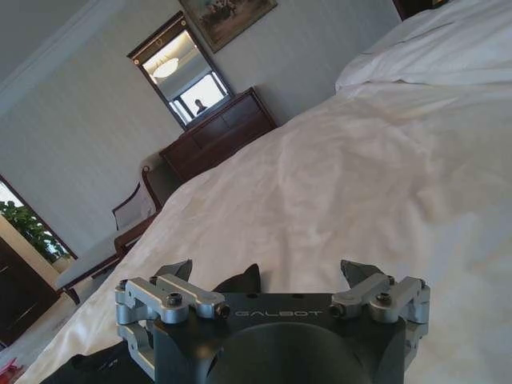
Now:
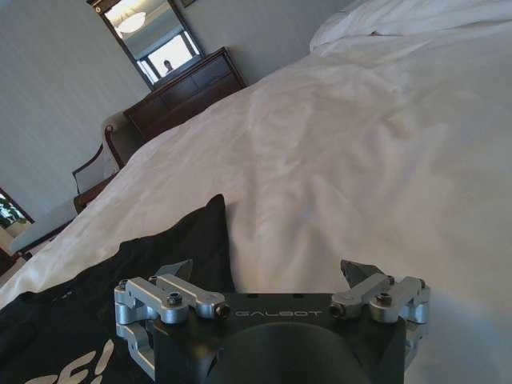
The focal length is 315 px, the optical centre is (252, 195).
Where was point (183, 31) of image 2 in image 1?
[212, 72]
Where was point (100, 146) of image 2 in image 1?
[137, 185]
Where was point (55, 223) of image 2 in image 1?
[96, 260]
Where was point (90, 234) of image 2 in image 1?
hidden
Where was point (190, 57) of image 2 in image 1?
[220, 96]
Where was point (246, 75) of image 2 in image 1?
[275, 113]
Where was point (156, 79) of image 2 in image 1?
[188, 118]
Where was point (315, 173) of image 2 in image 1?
[347, 252]
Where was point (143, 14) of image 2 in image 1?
[176, 59]
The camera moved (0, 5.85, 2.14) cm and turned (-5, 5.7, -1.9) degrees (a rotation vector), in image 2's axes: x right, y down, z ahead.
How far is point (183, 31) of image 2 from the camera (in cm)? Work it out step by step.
Same point in image 1: (212, 72)
Lens distortion: small
Without the rotation = (212, 72) rotated by (5, -5.7, 1.9) degrees = (182, 35)
Shift in y = 35 − 31 = 4 px, too small to triangulate
Estimated depth ≈ 315.6 cm
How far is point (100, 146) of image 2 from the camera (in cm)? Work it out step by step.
Same point in image 1: (137, 185)
Lens distortion: small
Without the rotation = (137, 185) rotated by (5, -5.7, 1.9) degrees = (100, 152)
Shift in y = 152 − 146 = 6 px, too small to triangulate
Estimated depth ≈ 364.9 cm
